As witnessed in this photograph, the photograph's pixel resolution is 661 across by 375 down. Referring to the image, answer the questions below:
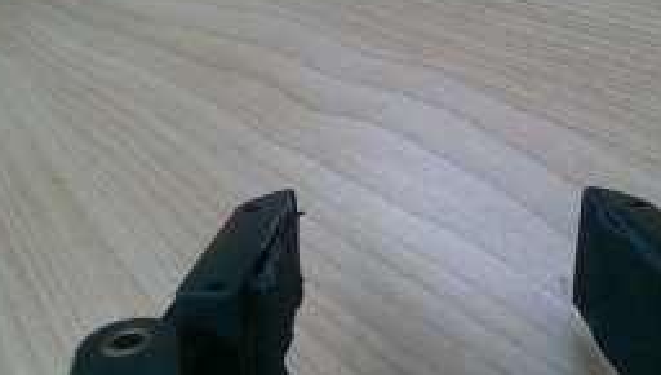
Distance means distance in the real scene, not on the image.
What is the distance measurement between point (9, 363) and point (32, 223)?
48 mm

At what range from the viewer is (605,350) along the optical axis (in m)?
0.087

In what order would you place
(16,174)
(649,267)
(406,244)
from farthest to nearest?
(16,174)
(406,244)
(649,267)

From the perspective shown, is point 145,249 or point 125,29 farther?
point 125,29

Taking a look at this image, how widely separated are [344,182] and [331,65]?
52 mm

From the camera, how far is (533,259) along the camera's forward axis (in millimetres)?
122

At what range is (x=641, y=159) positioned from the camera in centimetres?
12.9

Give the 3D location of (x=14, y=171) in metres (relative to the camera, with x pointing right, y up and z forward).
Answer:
(-0.107, 0.005, 0.204)

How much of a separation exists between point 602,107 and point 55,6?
0.253 meters

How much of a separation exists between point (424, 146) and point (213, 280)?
3.68 inches

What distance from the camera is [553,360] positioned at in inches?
4.22

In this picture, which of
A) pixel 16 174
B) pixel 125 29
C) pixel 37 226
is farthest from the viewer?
pixel 125 29

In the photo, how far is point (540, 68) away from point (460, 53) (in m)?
0.026

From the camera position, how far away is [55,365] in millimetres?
146

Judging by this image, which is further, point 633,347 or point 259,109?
point 259,109

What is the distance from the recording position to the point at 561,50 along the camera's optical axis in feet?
0.522

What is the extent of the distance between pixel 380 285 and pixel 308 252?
0.073ft

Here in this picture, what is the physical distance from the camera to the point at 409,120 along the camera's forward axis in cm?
16.0

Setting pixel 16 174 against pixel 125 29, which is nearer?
pixel 16 174

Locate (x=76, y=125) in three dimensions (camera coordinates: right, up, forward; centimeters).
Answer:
(-9.0, 2.2, 21.1)

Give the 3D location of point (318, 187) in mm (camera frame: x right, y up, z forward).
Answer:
(-3, 0, 155)

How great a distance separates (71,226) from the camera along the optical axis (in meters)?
0.177

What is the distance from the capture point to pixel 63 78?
0.772ft
